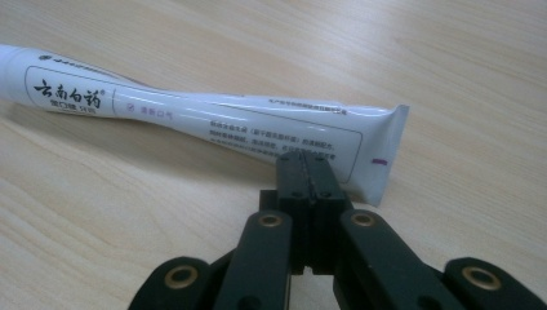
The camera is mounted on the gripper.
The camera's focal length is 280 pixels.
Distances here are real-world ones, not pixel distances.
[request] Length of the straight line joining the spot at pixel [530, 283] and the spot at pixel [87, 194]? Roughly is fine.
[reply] Approx. 20cm.
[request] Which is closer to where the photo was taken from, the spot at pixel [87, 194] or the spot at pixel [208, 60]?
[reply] The spot at pixel [87, 194].
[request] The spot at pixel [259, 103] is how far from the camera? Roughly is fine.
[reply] Approx. 12cm.
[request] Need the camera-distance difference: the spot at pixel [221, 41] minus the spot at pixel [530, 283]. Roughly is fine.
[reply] Approx. 6cm.
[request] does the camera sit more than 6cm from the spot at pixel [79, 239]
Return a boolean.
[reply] True
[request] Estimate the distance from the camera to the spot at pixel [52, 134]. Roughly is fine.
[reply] Approx. 14cm.
